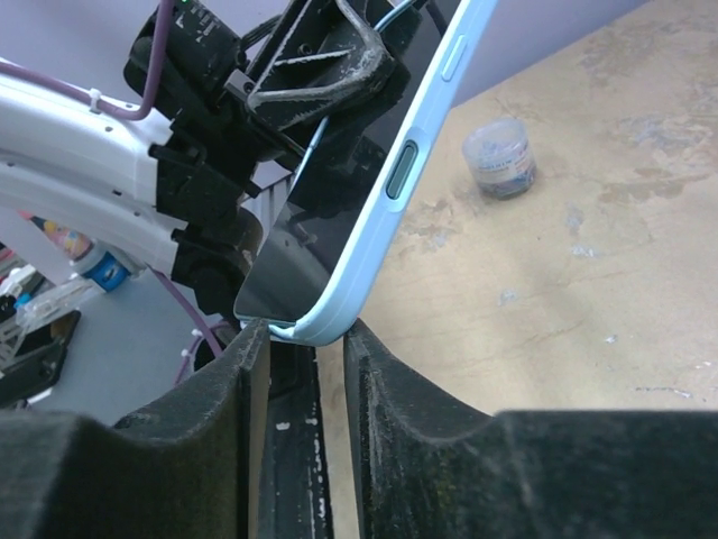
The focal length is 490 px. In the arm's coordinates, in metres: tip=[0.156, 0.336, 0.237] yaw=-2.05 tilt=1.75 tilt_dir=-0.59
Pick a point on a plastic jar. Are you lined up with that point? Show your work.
Plastic jar: pixel (496, 148)
Going straight down, the gripper lands at: (306, 327)
Error right in the picture ≈ 0.105 m
Error up in the picture ≈ 0.314 m
Picture right, in the arm's axes = (cos(yaw), sin(yaw)) = (cos(-2.05), sin(-2.05)) = (-0.461, -0.887)
Picture up, in the arm's axes = (-sin(yaw), cos(yaw)) = (0.887, -0.461)
Move = error right × picture right + error up × picture up = 0.105 × (-0.461, -0.887) + 0.314 × (0.887, -0.461) = (0.230, -0.238) m
Target = tip + move = (0.156, 0.336) + (0.230, -0.238) = (0.386, 0.098) m
Distance to move = √(0.230² + (-0.238)²) = 0.331 m
Lined up (within 0.02 m)? 0.331 ≥ 0.02, so no
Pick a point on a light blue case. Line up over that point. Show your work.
Light blue case: pixel (328, 320)
Going straight down, the gripper lands at: (306, 327)
Error right in the picture ≈ 0.015 m
Error up in the picture ≈ -0.016 m
Picture right, in the arm's axes = (cos(yaw), sin(yaw)) = (cos(-2.05), sin(-2.05)) = (-0.461, -0.887)
Picture up, in the arm's axes = (-sin(yaw), cos(yaw)) = (0.887, -0.461)
Move = error right × picture right + error up × picture up = 0.015 × (-0.461, -0.887) + (-0.016) × (0.887, -0.461) = (-0.021, -0.006) m
Target = tip + move = (0.156, 0.336) + (-0.021, -0.006) = (0.135, 0.330) m
Distance to move = √((-0.021)² + (-0.006)²) = 0.022 m
Lined up before moving (within 0.02 m)? 0.022 ≥ 0.02, so no
